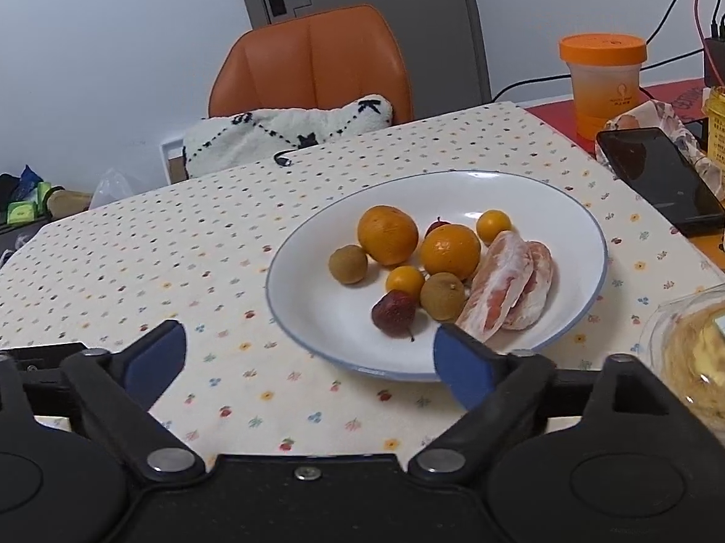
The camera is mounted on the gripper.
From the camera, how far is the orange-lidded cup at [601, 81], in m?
0.384
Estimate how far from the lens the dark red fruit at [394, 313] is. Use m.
0.249
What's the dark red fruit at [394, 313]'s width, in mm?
24
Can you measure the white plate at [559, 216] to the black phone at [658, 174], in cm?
13.3
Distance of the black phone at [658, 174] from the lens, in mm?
299
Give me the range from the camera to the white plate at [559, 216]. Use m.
0.269
